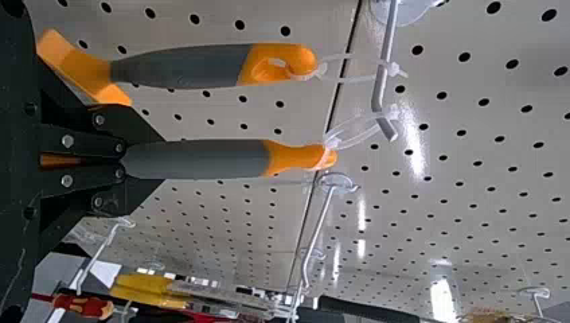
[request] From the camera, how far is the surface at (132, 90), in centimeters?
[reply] 23.5 centimeters
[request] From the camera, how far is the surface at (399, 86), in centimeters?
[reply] 20.1 centimeters
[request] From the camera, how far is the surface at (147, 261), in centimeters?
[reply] 55.0 centimeters
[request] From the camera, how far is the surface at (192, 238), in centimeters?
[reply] 43.8 centimeters
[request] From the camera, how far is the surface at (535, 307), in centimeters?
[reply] 41.9 centimeters
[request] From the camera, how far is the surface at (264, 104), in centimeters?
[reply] 22.7 centimeters
